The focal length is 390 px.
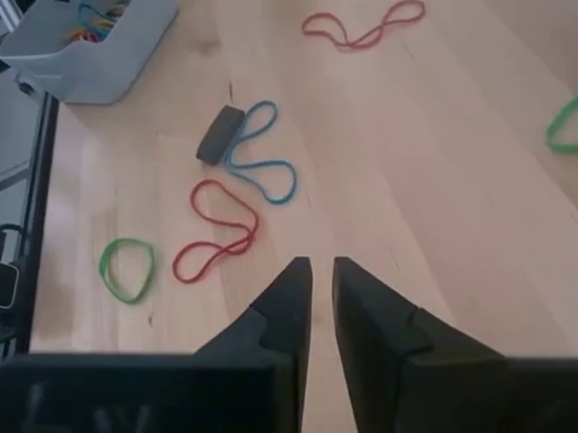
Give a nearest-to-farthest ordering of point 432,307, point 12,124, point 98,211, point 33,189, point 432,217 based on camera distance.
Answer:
point 432,307, point 432,217, point 98,211, point 33,189, point 12,124

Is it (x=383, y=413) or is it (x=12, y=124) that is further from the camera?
(x=12, y=124)

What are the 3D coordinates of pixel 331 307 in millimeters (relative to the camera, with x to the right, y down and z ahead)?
(28, 60, 258)

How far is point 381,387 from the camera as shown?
0.070 meters

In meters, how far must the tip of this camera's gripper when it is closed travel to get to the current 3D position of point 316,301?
0.159

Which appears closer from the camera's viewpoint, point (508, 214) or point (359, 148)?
point (508, 214)

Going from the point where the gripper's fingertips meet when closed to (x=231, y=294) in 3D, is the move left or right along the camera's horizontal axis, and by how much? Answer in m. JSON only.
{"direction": "left", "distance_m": 0.051}

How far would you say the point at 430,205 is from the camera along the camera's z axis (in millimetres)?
268

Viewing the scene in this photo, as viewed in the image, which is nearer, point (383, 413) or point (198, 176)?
point (383, 413)

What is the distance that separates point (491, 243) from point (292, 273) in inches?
7.68

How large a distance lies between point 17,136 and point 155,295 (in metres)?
2.298

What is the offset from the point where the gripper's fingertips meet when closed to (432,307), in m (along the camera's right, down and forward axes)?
(0.077, 0.037, 0.127)

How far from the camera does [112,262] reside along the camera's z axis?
34.0cm

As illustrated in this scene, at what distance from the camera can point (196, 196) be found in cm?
34.3

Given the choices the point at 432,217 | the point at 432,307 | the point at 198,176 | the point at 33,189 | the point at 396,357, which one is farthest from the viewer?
the point at 33,189

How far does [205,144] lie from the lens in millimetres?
348

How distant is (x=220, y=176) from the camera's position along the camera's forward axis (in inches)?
13.57

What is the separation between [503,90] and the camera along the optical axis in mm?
290

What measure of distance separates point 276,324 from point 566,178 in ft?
0.833

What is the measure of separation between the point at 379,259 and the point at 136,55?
0.374 meters

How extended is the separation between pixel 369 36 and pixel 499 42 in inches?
4.38

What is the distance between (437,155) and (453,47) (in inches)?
4.31

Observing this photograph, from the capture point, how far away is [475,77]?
0.304 meters

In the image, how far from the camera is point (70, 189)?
40.8 centimetres

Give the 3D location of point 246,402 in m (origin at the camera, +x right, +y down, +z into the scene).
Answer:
(-0.004, 0.016, 0.034)

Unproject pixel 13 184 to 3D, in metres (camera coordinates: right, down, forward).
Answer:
(-1.340, -0.155, 1.873)

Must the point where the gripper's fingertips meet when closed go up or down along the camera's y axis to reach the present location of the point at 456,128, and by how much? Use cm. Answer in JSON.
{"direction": "up", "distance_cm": 8.4}
